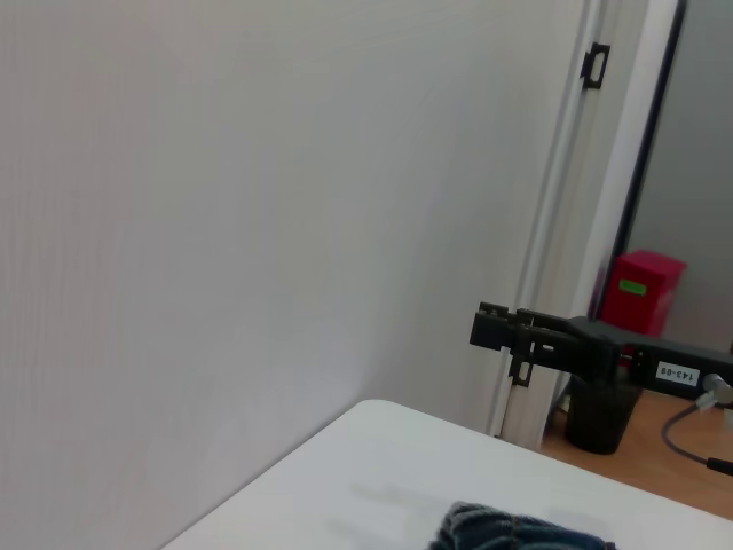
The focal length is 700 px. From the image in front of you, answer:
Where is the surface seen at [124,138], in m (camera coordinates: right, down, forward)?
(-0.106, -0.065, 0.319)

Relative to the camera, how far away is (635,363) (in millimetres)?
441

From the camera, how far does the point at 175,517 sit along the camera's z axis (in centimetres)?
45.9

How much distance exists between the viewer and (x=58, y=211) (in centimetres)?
30.2

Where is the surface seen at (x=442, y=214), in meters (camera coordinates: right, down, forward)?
(0.093, -0.072, 0.767)

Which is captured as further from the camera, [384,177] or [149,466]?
[384,177]

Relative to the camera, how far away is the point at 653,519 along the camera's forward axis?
0.592 m

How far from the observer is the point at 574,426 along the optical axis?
6.949 ft

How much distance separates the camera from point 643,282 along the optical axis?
243.1 centimetres

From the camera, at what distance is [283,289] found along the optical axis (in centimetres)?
49.7

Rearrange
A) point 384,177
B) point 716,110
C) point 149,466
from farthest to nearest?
point 716,110
point 384,177
point 149,466

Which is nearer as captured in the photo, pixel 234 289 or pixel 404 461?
pixel 234 289

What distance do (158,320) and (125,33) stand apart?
0.152 m

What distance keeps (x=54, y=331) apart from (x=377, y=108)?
0.314 meters

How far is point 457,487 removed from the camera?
0.589 metres

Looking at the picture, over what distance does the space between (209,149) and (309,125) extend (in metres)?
0.102

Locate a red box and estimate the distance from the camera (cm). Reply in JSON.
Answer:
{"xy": [641, 292], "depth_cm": 244.1}

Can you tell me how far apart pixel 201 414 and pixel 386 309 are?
10.96 inches
